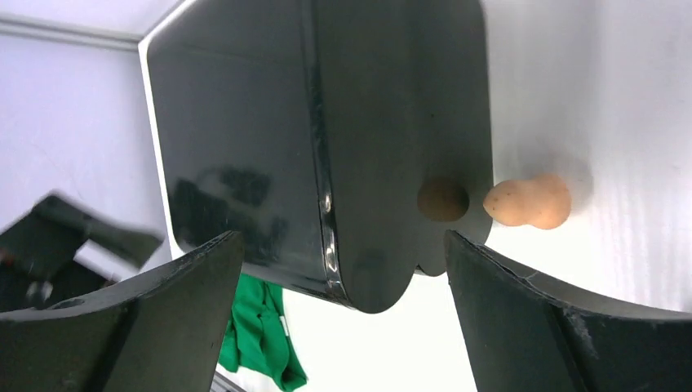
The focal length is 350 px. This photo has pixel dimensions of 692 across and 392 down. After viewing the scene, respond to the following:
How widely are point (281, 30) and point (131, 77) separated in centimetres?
77.1

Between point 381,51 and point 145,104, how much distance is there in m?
0.781

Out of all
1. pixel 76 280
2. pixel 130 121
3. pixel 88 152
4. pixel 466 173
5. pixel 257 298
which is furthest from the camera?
pixel 130 121

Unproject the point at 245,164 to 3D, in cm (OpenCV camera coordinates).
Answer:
(-5.8, -1.9, 20.5)

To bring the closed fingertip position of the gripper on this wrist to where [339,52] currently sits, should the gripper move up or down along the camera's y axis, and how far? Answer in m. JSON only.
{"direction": "up", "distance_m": 0.084}

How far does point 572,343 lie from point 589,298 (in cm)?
1.7

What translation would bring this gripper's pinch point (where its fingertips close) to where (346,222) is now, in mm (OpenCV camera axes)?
(3, -5, 20)

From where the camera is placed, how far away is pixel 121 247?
288 millimetres

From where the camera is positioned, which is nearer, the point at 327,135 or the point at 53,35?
the point at 327,135

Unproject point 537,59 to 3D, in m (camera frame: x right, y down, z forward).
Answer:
(0.139, -0.099, 0.251)

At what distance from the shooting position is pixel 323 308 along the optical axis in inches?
18.02

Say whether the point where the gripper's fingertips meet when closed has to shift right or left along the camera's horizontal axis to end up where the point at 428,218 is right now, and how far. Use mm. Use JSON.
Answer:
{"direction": "right", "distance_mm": 52}

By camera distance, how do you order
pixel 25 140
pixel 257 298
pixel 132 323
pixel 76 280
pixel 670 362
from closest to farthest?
pixel 670 362, pixel 132 323, pixel 76 280, pixel 257 298, pixel 25 140

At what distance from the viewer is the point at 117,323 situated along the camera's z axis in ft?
0.224

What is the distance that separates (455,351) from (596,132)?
223mm

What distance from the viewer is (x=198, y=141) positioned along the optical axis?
234 mm

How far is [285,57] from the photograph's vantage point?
6.56 inches

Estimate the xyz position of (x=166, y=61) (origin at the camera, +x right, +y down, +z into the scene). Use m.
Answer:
(-0.123, -0.094, 0.242)

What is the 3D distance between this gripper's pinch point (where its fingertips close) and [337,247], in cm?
1.9

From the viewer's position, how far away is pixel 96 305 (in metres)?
0.071

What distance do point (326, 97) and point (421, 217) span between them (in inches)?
3.62

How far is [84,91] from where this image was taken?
0.708 m

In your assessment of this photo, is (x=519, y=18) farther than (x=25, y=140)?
No

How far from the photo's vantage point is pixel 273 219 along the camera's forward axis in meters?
0.196

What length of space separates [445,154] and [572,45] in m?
0.117

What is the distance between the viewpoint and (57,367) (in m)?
0.056

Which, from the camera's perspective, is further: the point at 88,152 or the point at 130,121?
the point at 130,121
